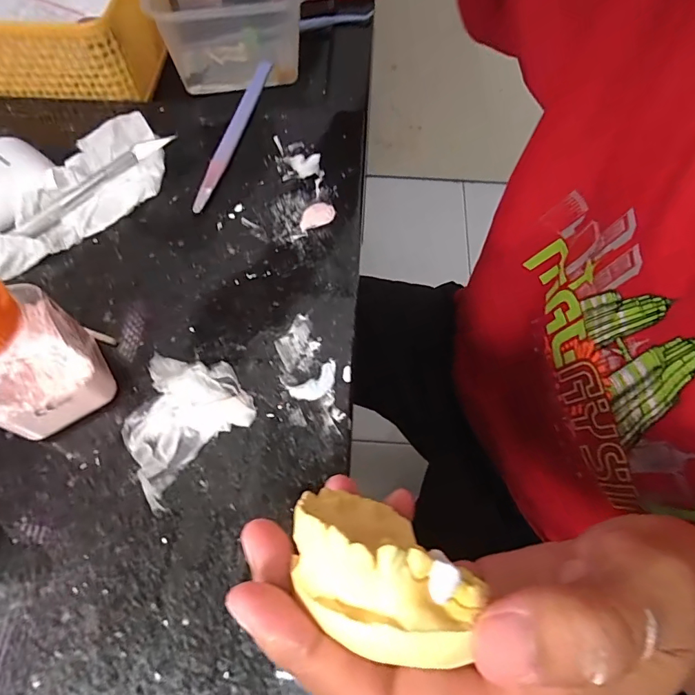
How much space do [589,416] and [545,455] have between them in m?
0.091

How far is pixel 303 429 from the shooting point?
195 millimetres

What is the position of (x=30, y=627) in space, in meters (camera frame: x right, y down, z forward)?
(-0.115, 0.102, 0.161)

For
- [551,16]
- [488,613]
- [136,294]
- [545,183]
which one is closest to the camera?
[488,613]

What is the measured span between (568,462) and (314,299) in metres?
0.241

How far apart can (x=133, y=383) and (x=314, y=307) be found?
0.300 ft

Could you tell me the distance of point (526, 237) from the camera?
33.6cm

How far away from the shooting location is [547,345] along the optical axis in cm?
33.4

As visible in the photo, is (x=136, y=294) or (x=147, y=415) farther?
(x=136, y=294)

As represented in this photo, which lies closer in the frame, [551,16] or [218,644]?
[218,644]

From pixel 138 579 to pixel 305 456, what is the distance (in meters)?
0.077

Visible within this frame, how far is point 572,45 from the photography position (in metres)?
0.249

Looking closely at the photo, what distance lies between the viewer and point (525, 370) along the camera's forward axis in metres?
0.377

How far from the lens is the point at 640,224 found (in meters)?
0.223

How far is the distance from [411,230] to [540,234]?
104.1 centimetres

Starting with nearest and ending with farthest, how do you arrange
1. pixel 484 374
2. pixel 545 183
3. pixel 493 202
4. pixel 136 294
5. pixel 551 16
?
pixel 136 294, pixel 551 16, pixel 545 183, pixel 484 374, pixel 493 202

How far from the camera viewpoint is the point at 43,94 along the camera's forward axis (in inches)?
11.66

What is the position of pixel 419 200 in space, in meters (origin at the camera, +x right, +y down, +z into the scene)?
(0.211, -0.429, 1.301)

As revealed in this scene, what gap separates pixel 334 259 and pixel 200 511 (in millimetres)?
137

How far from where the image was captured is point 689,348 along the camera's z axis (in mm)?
193

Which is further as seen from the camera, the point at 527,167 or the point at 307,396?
the point at 527,167

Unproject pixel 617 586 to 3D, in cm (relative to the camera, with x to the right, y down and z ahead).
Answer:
(6.4, 5.6, 10.5)

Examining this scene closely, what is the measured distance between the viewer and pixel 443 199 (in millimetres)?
1317
